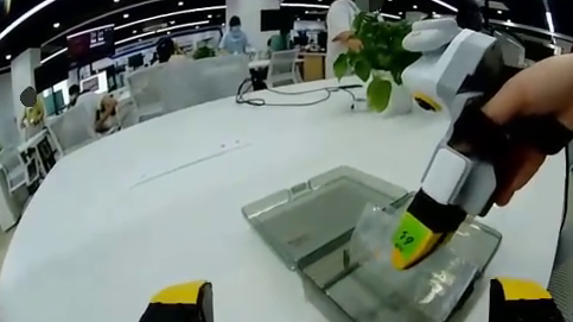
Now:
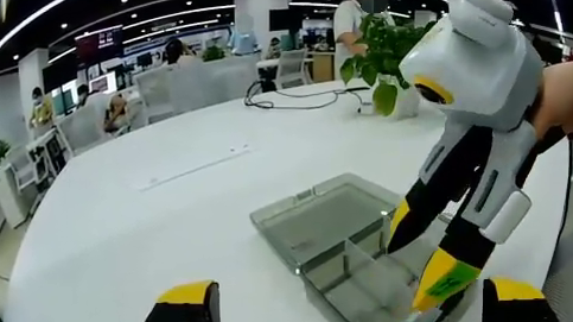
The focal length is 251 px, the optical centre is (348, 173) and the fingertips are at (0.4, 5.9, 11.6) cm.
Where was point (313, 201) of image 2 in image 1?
[309, 194]
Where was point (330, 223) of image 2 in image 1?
[327, 217]
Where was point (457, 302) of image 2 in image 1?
[464, 300]
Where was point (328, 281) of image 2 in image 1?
[328, 277]
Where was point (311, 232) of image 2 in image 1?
[307, 226]
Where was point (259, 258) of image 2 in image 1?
[253, 254]
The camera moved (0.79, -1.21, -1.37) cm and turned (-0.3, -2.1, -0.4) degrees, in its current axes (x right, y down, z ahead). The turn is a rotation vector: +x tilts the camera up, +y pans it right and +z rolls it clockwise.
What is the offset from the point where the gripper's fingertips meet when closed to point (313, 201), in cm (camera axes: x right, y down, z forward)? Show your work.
Match in image 1: (309, 194)
Lens distortion: small
Corrected for the turn = (309, 194) rotated by (0.3, 2.1, 0.4) degrees = (318, 192)
Disparity in y = 192 - 201 = -9 px, too small to triangulate
Depth ≈ 32.6 cm
Right of the camera = (x - centre x) × depth / focal length = (313 - 348) × 32.6 / 251 = -4.5 cm
Down from the camera = (y - centre y) × depth / focal length = (201 - 173) × 32.6 / 251 = 3.6 cm
From the fingertips = (right, down, depth) - fingertips = (-4.5, 3.6, 32.6) - (0.4, 5.9, 11.6) = (-4.9, -2.3, 21.0) cm
Between the fingers? no
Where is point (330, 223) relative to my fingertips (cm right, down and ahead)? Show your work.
Match in image 1: (327, 217)
Lens distortion: small
Corrected for the turn = (327, 217) rotated by (0.3, 2.1, 0.4) degrees = (336, 215)
Disparity in y = 215 - 223 = -8 px, too small to triangulate
Depth ≈ 28.6 cm
Right of the camera = (x - centre x) × depth / focal length = (330 - 348) × 28.6 / 251 = -2.1 cm
Down from the camera = (y - centre y) × depth / focal length = (223 - 173) × 28.6 / 251 = 5.7 cm
From the fingertips = (right, down, depth) - fingertips = (-2.1, 5.7, 28.6) - (0.4, 5.9, 11.6) = (-2.5, -0.2, 17.0) cm
Between the fingers? no
